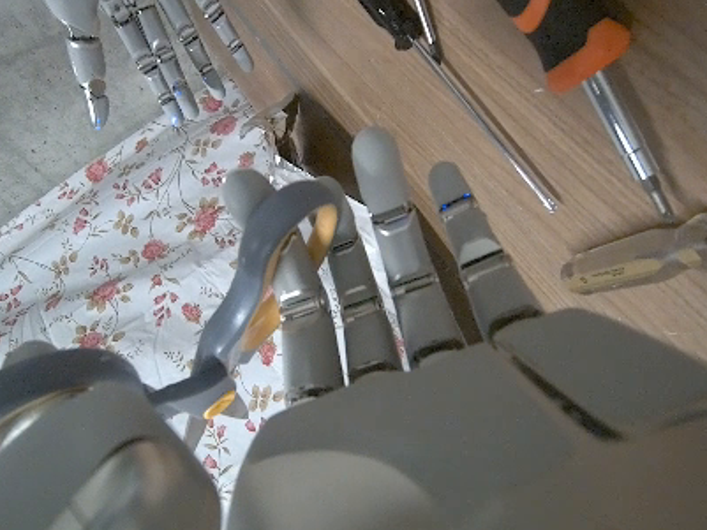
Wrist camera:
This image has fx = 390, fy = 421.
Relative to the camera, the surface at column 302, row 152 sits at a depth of 71.7 cm.
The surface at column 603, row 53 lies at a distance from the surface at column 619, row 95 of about 2.3 cm.
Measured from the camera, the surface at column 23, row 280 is 78.6 cm away.
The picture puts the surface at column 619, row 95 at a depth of 19.4 cm.
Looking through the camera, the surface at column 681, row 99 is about 19.0 cm away.
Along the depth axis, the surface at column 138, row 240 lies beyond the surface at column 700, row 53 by 64.3 cm.
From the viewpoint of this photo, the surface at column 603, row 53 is 18.1 cm away.
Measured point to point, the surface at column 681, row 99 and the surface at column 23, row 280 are 105.7 cm apart.
